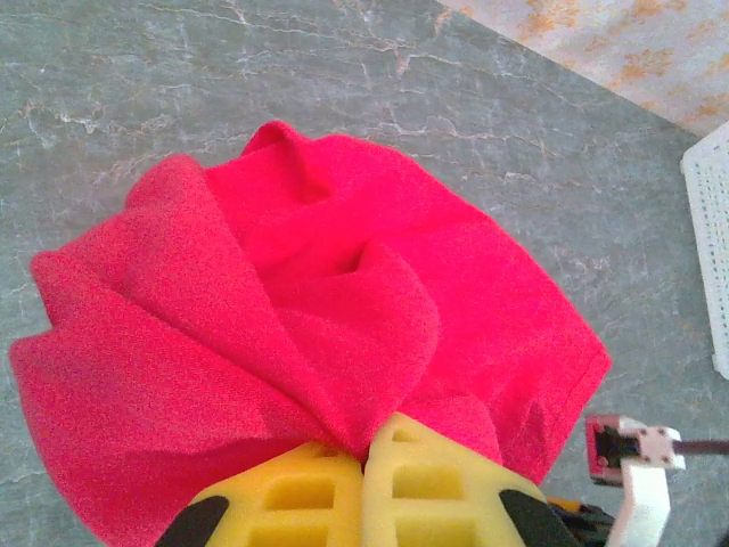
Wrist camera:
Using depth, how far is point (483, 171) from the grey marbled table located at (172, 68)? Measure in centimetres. Approximately 26.5 centimetres.
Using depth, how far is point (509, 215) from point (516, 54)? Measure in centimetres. Approximately 17.8 centimetres.
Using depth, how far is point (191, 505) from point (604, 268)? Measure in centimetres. Approximately 48.2 centimetres.
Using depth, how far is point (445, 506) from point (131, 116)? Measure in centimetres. Approximately 30.2 centimetres.
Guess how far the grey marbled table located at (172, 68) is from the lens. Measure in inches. Approximately 11.8 inches.
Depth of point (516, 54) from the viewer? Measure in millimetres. Approximately 454 millimetres.
